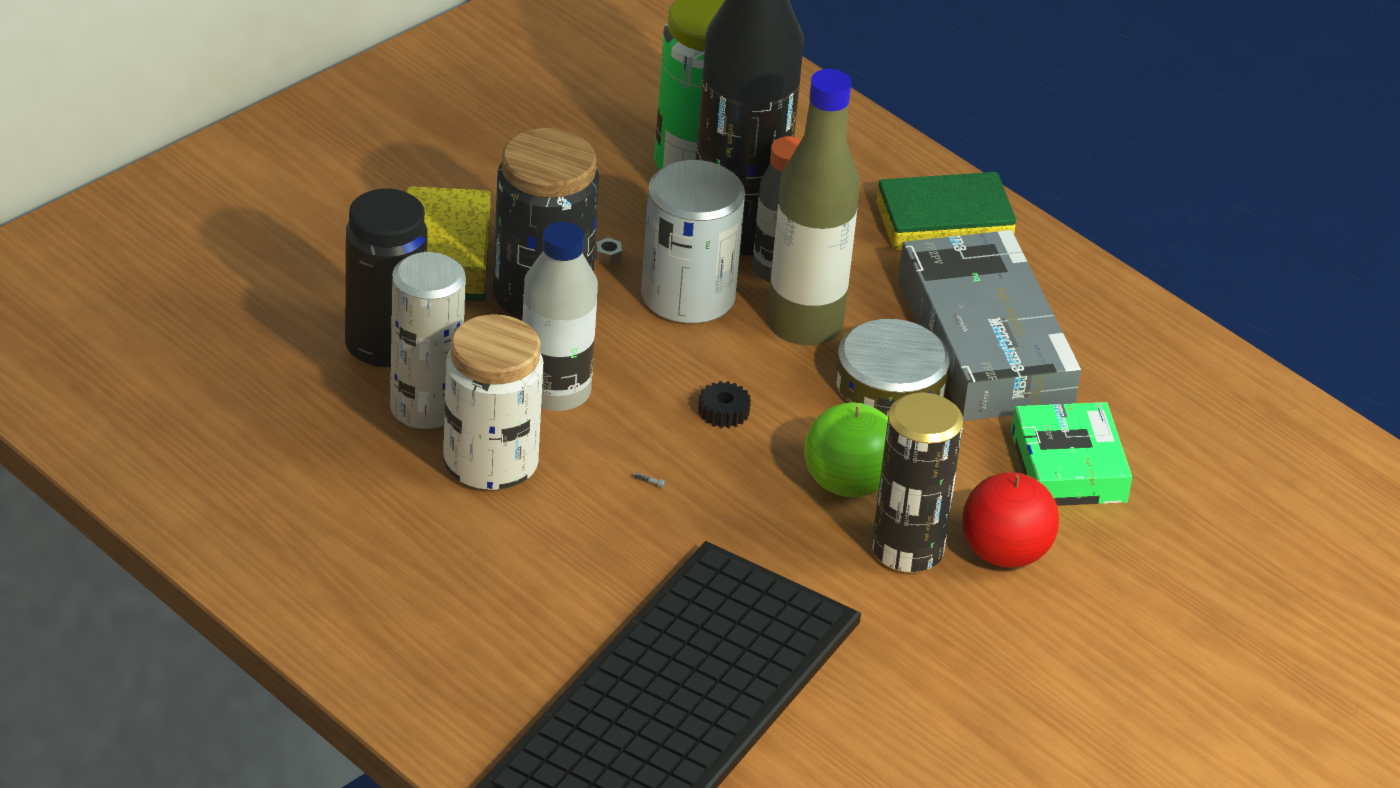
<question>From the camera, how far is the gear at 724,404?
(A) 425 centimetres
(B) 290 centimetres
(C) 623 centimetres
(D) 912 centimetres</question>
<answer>(B) 290 centimetres</answer>
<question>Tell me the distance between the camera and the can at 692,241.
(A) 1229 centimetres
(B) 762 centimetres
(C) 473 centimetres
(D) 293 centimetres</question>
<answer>(D) 293 centimetres</answer>
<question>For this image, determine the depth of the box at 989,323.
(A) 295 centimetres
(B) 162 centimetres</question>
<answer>(A) 295 centimetres</answer>
